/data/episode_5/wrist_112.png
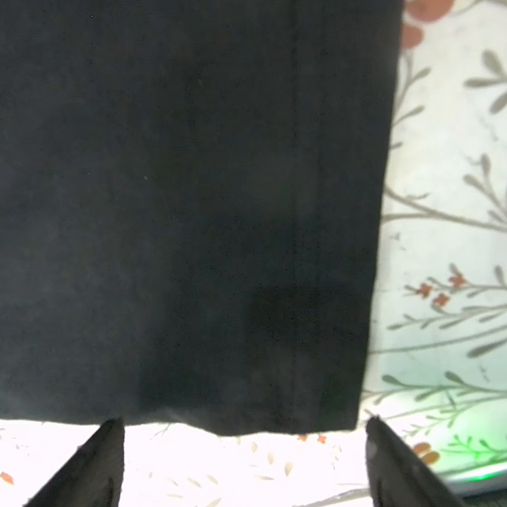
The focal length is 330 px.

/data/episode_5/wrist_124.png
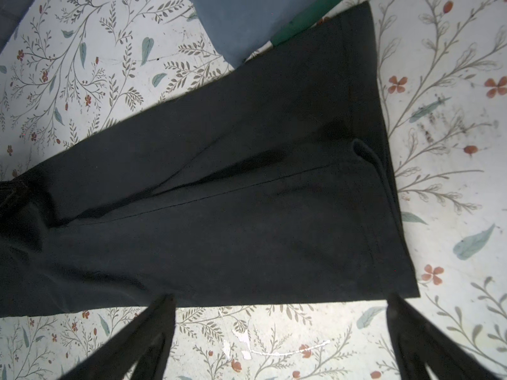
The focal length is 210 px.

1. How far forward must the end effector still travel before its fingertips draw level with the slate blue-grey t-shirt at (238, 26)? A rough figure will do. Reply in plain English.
Still 14 cm.
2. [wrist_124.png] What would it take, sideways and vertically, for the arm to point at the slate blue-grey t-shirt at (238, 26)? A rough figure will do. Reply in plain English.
Slide 3 cm left and 12 cm up.
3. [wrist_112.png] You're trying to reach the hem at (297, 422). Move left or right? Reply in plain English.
Should be right.
